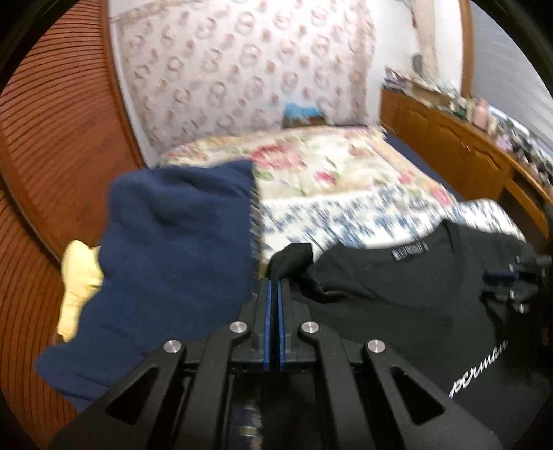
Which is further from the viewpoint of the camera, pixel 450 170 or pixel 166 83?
pixel 166 83

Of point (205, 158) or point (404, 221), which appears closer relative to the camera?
point (404, 221)

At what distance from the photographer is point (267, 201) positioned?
2.388 feet

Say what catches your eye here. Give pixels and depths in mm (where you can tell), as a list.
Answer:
- navy garment (173, 243): 152 mm
- yellow cloth (78, 276)
- cluttered wooden cabinet (449, 138)

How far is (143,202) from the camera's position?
173 millimetres

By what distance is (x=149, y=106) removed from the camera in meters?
1.403

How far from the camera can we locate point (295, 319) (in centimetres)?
8.0

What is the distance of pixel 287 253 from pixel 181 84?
6.256 feet

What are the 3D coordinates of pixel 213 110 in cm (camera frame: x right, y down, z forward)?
(-53.4, -104.0, 159.2)

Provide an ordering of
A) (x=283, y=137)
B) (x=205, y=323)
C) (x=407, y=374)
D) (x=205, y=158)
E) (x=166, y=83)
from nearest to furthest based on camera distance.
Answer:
(x=407, y=374)
(x=205, y=323)
(x=205, y=158)
(x=283, y=137)
(x=166, y=83)

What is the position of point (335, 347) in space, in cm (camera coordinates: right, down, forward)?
(2.1, 4.0, 6.2)

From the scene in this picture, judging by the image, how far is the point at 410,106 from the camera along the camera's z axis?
4.310 feet

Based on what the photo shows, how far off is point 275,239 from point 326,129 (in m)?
1.205

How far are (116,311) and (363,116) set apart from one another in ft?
7.463

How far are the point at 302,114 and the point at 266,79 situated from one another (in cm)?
44.5

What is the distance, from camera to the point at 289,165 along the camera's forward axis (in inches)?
36.22

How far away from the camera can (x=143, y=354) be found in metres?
0.100

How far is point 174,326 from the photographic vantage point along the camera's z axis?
111 mm
